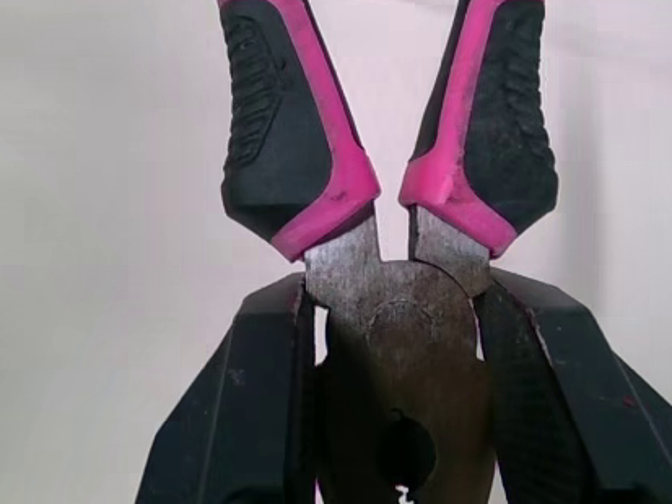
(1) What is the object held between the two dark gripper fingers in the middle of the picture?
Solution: It is a pair of pliers.
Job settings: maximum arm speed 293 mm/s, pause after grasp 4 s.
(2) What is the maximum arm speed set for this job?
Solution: 293 mm/s
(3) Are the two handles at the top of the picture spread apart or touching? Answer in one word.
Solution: Apart
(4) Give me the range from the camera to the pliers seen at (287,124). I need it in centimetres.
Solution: ~8.6 centimetres
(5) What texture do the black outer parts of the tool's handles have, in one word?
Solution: Ridged
